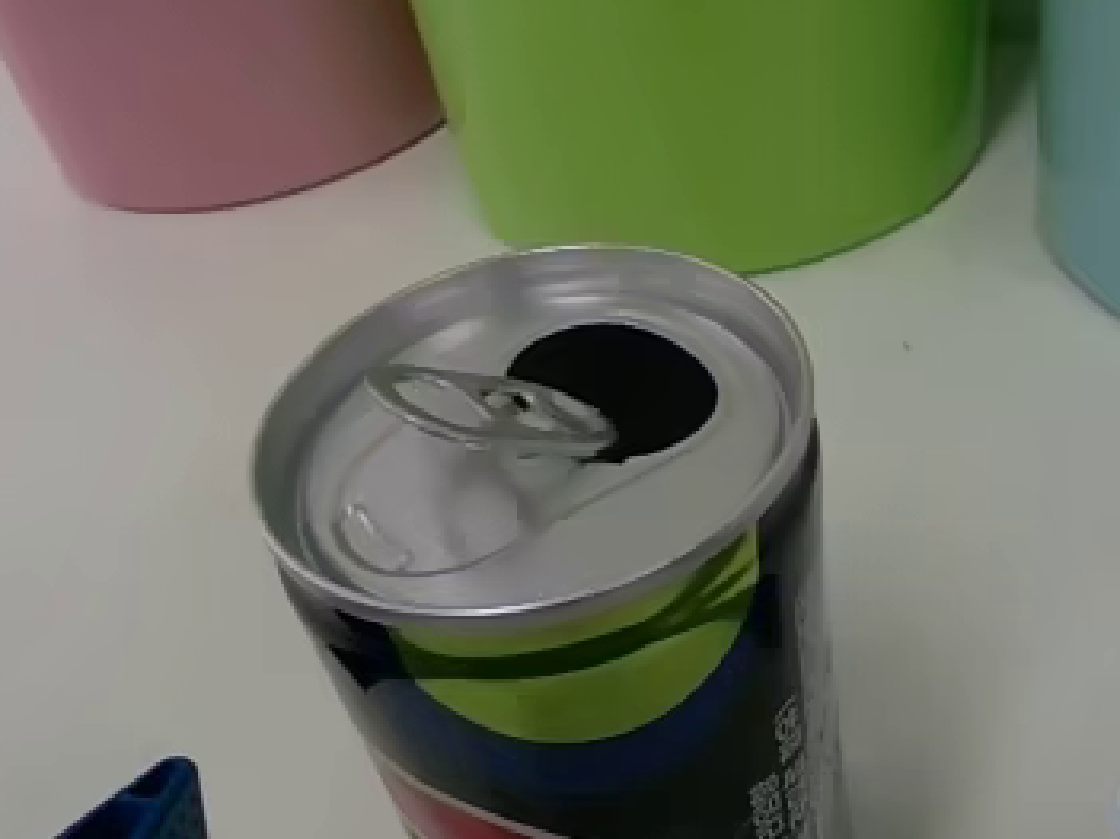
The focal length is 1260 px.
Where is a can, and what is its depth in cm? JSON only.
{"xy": [572, 579], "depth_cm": 9.8}
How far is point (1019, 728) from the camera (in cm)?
20.0
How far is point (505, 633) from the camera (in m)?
0.10
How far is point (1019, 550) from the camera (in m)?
0.23
